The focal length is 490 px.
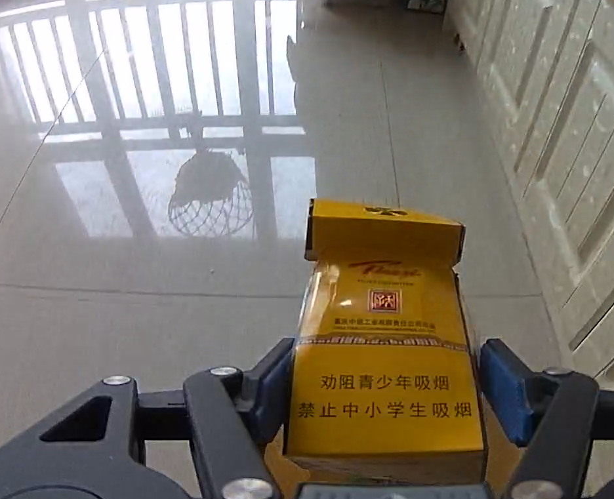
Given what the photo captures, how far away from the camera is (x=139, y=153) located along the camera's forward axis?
97.5 centimetres

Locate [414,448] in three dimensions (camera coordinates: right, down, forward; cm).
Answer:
(2.5, 5.0, 11.4)

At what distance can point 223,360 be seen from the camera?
68.9cm

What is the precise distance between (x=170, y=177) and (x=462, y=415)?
88.4cm

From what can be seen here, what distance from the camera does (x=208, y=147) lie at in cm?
97.9

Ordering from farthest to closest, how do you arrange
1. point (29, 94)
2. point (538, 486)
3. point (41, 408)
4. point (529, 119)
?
point (29, 94) → point (529, 119) → point (41, 408) → point (538, 486)

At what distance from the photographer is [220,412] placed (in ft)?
0.294

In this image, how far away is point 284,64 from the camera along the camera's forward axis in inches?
46.28

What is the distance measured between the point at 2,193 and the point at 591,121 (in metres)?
1.102

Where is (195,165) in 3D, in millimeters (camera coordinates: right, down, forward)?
(-225, -163, 947)

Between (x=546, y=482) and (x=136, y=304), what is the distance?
75.8 centimetres

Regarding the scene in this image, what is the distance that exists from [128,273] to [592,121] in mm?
737

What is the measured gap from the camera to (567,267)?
0.605m

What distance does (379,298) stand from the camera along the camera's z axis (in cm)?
14.9

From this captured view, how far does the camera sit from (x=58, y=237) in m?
0.841

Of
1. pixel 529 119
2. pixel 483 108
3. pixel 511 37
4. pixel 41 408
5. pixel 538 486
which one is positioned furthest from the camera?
pixel 483 108

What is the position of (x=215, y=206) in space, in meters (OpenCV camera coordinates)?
(-0.167, -0.077, 0.877)

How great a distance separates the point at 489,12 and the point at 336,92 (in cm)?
39.2

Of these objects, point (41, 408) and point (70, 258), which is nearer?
point (41, 408)

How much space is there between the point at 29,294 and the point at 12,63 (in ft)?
3.154

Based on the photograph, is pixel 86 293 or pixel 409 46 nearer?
pixel 86 293

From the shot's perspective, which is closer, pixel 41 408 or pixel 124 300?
pixel 41 408

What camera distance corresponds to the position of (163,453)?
0.602 m
